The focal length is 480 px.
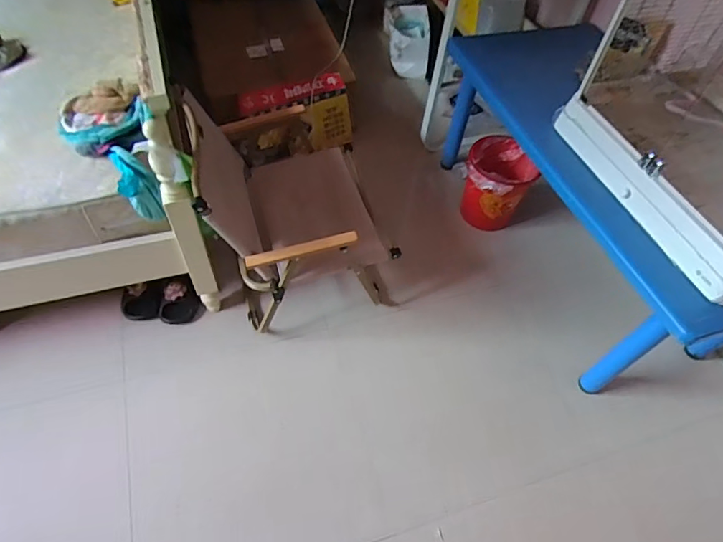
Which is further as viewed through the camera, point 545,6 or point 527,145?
point 545,6

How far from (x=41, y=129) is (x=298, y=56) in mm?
1019

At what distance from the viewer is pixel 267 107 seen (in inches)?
66.12

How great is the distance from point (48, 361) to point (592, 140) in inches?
62.87

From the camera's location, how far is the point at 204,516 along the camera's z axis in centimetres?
116.5

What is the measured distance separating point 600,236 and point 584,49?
2.746 ft

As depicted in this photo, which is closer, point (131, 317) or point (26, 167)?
point (26, 167)

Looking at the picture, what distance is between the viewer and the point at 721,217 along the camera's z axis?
1353 millimetres

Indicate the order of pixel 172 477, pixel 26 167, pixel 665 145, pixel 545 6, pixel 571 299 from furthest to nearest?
pixel 545 6
pixel 571 299
pixel 665 145
pixel 172 477
pixel 26 167

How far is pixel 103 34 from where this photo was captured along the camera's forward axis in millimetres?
1310

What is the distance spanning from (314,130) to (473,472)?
1261mm

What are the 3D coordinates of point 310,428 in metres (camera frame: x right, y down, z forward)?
(-0.142, 0.442, 1.339)

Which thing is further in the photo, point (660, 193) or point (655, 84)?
point (655, 84)

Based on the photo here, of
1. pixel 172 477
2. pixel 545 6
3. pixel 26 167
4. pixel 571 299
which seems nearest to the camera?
pixel 26 167

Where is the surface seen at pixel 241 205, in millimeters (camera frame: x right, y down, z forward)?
(-325, -178, 1292)

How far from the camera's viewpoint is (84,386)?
4.310 ft

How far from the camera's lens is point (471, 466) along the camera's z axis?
131.9cm

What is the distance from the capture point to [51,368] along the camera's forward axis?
1.327 m

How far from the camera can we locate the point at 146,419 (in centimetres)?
129.0

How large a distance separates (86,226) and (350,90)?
135.8 cm

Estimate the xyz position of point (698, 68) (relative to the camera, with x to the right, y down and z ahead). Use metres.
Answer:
(0.920, -0.553, 1.301)

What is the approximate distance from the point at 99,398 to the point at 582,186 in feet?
4.667

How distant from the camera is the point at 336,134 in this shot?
1.827 meters
